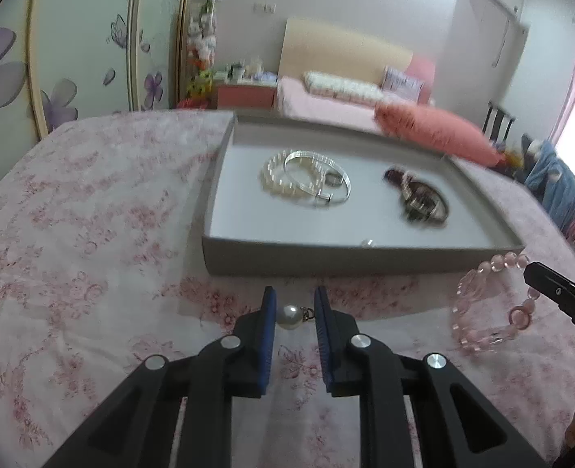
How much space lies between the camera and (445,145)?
1.057m

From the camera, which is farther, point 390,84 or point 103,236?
point 390,84

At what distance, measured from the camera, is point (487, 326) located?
0.152 metres

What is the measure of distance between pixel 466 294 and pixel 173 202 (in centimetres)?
26.5

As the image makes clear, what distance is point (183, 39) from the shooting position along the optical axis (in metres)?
1.434

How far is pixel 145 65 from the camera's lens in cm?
111.0

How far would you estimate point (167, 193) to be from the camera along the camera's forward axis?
20.4 cm

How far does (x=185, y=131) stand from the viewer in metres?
0.297

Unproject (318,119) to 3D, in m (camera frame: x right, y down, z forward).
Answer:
(0.163, -0.618, 1.245)

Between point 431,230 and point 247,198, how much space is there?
185 millimetres

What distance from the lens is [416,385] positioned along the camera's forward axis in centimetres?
6.2

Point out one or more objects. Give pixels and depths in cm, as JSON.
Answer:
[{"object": "shallow grey tray", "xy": [362, 259], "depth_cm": 15.3}, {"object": "round white pearl earring", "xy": [288, 315], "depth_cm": 12.2}]

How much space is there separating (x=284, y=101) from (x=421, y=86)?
1.468m

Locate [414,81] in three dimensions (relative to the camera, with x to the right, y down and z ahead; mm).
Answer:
(1167, -1420, 1780)

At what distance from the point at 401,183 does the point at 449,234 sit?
0.083m

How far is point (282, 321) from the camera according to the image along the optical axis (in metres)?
0.122

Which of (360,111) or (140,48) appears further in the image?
(360,111)

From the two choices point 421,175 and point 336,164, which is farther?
point 421,175
